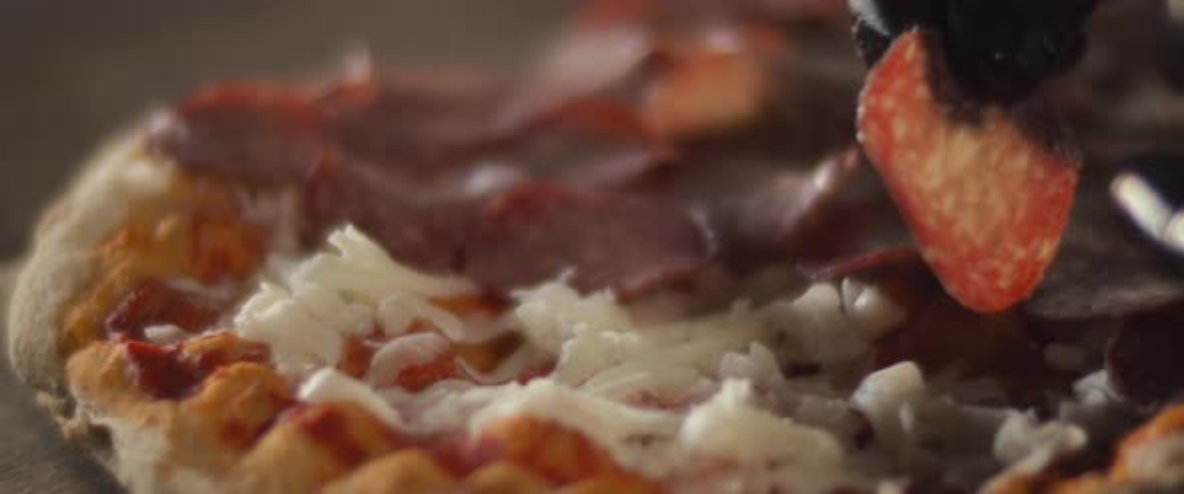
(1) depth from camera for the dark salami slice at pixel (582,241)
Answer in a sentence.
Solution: Its depth is about 0.515 m.
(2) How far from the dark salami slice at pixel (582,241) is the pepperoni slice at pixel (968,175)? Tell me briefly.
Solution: roughly 0.101 m
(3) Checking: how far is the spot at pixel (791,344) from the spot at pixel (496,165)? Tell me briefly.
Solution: Best guess: 0.120 m.
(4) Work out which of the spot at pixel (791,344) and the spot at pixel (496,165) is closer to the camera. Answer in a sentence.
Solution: It's the spot at pixel (791,344).
